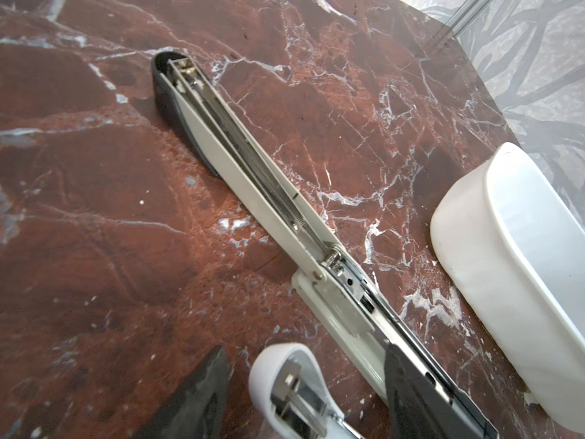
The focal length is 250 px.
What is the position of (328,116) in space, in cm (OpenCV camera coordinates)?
(3.4, -8.9, 22.8)

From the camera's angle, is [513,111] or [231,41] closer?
[231,41]

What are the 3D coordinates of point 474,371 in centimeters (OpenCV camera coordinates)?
(15.0, 11.7, 19.4)

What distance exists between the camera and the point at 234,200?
0.16 m

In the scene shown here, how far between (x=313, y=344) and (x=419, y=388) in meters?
0.08

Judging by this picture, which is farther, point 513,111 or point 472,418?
point 513,111

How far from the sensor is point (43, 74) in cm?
13.4

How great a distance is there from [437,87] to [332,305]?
15.74 inches

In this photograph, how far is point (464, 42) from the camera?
0.59 meters

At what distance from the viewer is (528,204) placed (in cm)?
26.4

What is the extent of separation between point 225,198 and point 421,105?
309 mm

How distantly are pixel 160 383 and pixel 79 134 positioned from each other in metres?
0.12

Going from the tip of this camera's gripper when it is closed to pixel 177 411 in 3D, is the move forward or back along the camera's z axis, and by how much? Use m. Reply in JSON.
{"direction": "back", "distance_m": 0.029}

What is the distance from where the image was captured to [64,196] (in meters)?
0.12

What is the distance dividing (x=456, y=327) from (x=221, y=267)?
7.88 inches

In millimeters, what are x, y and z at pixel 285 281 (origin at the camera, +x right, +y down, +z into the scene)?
(-4, 35, 151)

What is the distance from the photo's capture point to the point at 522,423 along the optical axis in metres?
0.20

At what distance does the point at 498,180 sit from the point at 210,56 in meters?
0.32

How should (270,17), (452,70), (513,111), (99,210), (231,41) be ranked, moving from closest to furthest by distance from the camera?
1. (99,210)
2. (231,41)
3. (270,17)
4. (452,70)
5. (513,111)

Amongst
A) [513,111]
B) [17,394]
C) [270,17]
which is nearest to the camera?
[17,394]

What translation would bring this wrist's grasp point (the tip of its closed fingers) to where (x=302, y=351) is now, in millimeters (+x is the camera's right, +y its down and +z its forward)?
(0, -1, 5)

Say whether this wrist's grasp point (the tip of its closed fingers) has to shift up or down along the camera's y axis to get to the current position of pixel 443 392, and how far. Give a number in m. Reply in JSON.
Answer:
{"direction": "down", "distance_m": 0.044}

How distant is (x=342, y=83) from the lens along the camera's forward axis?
0.26 meters

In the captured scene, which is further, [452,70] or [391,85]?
[452,70]

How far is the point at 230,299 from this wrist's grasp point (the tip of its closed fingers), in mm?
56

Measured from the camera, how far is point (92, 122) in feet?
0.45

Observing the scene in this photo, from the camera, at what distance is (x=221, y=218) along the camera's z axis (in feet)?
0.48
